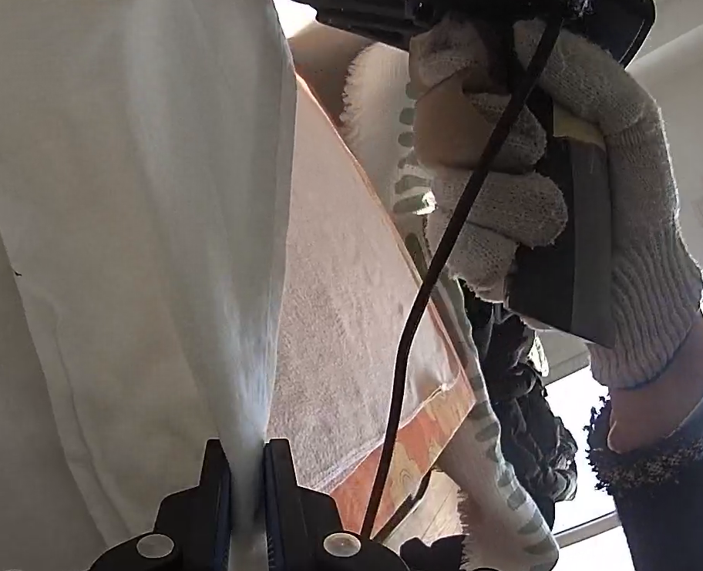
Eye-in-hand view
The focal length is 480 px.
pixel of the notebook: Notebook not found.
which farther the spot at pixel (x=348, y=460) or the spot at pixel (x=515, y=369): The spot at pixel (x=515, y=369).
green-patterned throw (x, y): (x=488, y=435)
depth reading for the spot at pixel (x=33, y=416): 11 cm.
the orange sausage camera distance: No orange sausage in this image.
